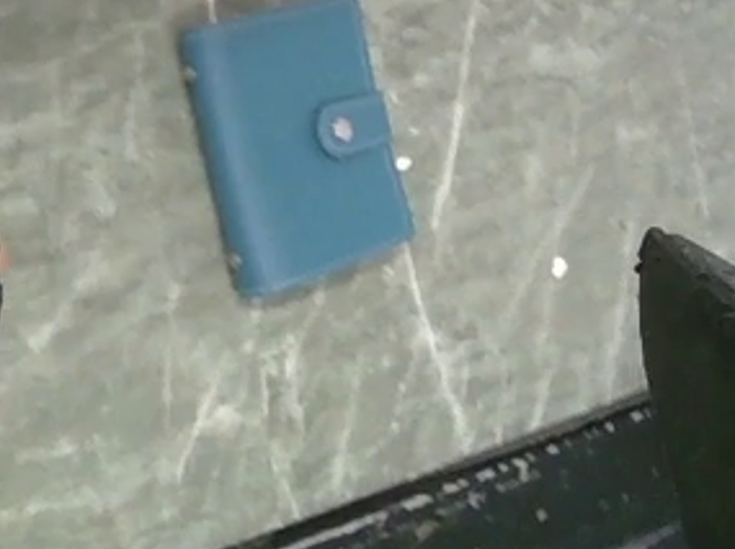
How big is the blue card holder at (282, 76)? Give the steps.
Physical size ≈ 10.3 cm
Edges: (264, 10), (330, 273)
Apparent size = √((330 - 264)² + (273 - 10)²) = 271 px
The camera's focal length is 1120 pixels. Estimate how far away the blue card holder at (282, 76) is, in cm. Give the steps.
Distance from the camera = focal length · physical size / apparent size = 1120 · 10.3 / 271 = 42.6 cm
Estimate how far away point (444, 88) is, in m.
0.499
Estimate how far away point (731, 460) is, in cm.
11.1
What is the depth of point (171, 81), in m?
0.419
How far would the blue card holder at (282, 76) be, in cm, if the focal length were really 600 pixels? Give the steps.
Distance from the camera = focal length · physical size / apparent size = 600 · 10.3 / 271 = 22.8 cm
